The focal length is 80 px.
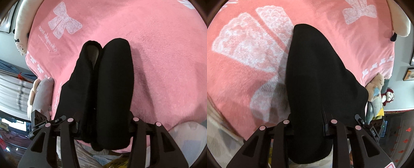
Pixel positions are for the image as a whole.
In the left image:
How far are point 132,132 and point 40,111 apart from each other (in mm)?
665

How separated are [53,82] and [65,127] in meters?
0.78

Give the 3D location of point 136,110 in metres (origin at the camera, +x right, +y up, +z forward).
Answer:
(0.051, -0.040, 0.111)

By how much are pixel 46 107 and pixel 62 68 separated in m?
0.36

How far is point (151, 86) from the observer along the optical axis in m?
0.10

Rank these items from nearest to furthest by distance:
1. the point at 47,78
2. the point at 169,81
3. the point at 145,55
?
the point at 169,81
the point at 145,55
the point at 47,78

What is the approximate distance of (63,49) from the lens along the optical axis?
19.03 inches

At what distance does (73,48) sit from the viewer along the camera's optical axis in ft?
1.54

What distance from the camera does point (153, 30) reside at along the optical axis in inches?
4.44

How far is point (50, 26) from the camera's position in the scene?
0.37m

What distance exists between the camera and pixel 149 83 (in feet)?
0.35

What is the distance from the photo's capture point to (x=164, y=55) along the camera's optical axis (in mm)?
94

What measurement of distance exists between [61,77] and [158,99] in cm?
64.6

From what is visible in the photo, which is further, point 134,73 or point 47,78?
point 47,78

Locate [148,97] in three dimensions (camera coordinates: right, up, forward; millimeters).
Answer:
(67, -20, 101)

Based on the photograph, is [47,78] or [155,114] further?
[47,78]

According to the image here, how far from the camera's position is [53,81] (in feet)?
2.29

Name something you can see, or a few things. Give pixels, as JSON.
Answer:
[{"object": "long cream plush", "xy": [20, 32]}, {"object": "pants", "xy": [106, 90]}]
